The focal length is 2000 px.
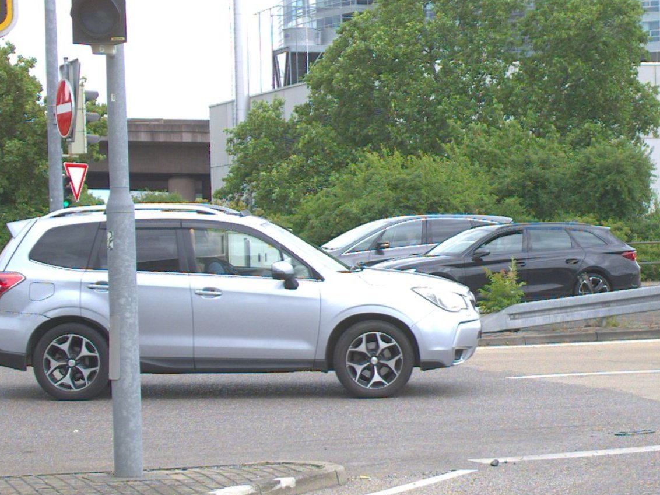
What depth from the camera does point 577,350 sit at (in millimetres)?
23734

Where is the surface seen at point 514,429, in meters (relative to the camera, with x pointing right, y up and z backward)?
(1.39, -1.37, -15.04)

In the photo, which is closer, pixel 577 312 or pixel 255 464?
pixel 255 464

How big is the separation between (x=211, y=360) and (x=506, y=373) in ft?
13.1

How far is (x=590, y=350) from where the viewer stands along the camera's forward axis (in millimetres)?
23712

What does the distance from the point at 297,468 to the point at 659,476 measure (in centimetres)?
221

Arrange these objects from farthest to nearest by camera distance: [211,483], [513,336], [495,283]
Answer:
[495,283] > [513,336] > [211,483]

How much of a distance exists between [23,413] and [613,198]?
124 ft

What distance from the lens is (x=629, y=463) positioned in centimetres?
1284

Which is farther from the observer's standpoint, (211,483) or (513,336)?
(513,336)

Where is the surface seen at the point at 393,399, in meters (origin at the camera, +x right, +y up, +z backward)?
(0.56, -1.33, -17.53)

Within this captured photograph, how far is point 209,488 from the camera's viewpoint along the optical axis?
10.8m

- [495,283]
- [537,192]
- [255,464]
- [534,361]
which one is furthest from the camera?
[537,192]

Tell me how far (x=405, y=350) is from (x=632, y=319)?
29.3 ft

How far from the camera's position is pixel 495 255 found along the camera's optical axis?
31.0 metres

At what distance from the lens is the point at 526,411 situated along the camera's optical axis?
16.3m

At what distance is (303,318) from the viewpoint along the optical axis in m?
17.4

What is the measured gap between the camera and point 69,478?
11852 mm

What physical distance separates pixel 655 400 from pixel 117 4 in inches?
312

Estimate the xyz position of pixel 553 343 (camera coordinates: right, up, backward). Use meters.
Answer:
(2.76, -1.18, -24.67)

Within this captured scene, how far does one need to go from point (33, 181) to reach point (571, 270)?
1145 inches

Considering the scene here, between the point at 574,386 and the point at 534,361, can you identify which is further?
the point at 534,361

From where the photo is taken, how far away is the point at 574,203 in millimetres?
53683
